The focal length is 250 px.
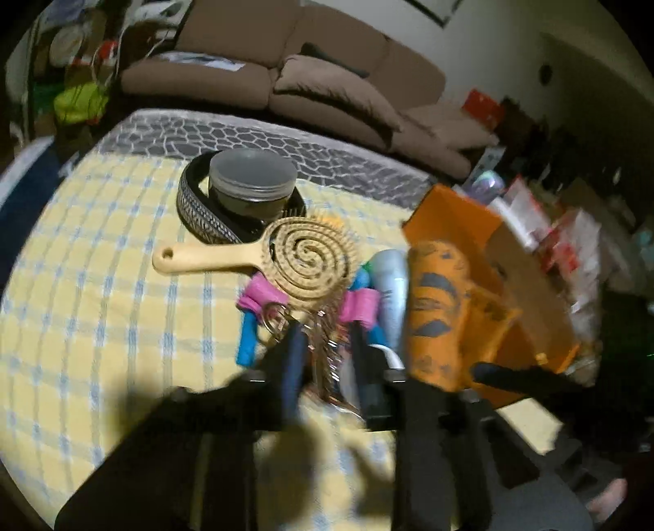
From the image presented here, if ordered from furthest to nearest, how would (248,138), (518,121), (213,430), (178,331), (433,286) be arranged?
(518,121)
(248,138)
(433,286)
(178,331)
(213,430)

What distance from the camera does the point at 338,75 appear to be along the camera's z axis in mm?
756

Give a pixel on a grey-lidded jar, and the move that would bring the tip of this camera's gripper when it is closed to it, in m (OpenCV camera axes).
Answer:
(254, 176), offset (-0.061, -0.112, 0.072)

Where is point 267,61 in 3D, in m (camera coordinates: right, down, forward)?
(-0.300, -1.066, 0.976)

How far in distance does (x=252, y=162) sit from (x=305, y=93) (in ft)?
2.45

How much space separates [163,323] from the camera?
0.497ft

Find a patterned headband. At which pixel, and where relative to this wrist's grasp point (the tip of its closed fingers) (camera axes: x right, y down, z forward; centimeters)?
[200, 213], offset (-10.6, -7.9, 6.3)

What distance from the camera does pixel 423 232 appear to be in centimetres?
33.9

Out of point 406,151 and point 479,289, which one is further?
point 406,151

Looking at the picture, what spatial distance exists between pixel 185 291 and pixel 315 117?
858mm

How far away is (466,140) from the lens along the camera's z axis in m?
1.23

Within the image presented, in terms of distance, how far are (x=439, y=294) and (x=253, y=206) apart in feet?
0.55

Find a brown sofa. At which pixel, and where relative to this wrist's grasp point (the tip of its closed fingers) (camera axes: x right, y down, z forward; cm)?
(327, 82), offset (0.9, -69.3, 60.3)

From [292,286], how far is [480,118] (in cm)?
246.9

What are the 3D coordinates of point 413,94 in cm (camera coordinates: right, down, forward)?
(58.9, -113.6, 131.6)

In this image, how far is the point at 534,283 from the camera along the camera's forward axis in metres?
0.35

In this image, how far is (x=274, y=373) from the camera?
0.08 meters

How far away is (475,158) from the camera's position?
1309mm

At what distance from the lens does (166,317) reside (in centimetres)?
15.5

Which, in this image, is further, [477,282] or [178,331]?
[477,282]

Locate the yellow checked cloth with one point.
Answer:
[102, 286]
